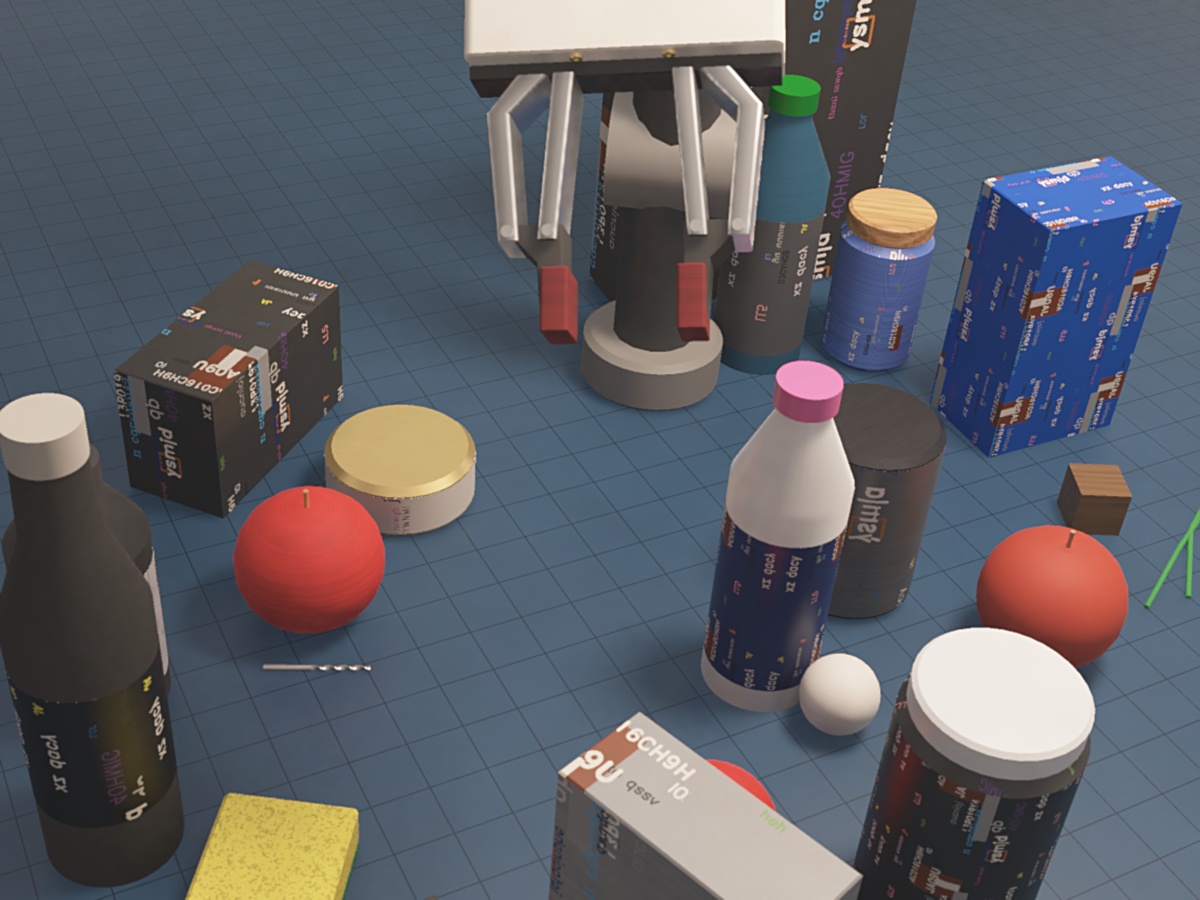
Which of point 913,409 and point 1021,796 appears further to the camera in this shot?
point 913,409

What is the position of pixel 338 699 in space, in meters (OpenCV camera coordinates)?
(-0.130, 0.124, 0.778)

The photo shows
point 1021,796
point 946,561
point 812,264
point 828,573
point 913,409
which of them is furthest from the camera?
point 812,264

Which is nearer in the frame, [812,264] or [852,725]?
[852,725]

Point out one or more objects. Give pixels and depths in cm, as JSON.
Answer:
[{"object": "can", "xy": [403, 467], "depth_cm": 87.2}, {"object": "bottle", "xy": [83, 661], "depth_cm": 60.0}]

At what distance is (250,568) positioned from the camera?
776 millimetres

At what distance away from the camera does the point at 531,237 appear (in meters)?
0.571

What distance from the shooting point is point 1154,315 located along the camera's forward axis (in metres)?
1.128

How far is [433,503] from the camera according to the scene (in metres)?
0.868

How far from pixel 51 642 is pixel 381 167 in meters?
0.698

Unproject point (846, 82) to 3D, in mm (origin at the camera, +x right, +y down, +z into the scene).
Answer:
(164, -244, 1041)

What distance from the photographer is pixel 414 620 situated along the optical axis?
826 mm

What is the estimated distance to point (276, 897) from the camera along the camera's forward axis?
651mm

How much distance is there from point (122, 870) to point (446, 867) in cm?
14.0

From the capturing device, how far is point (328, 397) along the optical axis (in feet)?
3.151

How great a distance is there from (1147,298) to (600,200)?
1.183 feet

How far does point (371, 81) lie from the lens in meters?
1.350

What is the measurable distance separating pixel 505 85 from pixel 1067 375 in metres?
0.501
